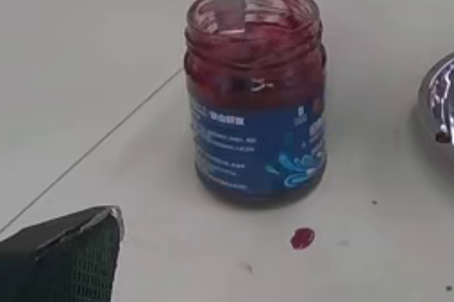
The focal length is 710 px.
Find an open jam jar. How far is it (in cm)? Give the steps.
Pixel: (254, 93)
Edge pixels: (188, 94), (324, 94)
Size in pixels = 324 - 188 = 136 px
Actual size ≈ 5.4 cm
Distance from the camera = focal length × actual size / size in pixels = 710 × 5.4 / 136 = 28.2 cm
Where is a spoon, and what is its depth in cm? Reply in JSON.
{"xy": [224, 2], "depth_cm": 26.7}
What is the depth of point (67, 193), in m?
0.317
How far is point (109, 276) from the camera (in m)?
0.094
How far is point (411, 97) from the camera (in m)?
0.371
